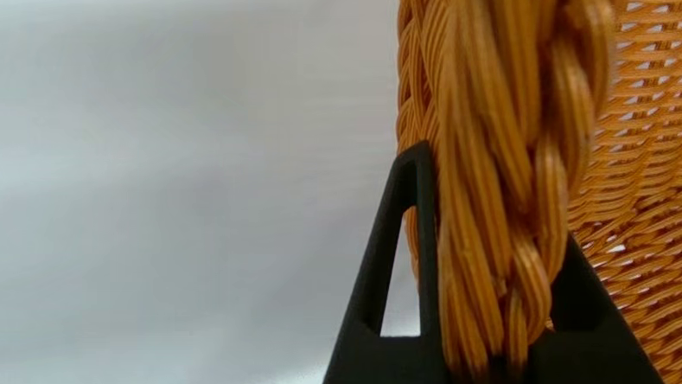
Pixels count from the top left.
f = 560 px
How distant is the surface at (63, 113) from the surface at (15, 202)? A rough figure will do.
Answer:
~34 mm
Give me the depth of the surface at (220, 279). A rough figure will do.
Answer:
~241 mm
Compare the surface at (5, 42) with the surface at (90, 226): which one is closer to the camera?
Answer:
The surface at (5, 42)
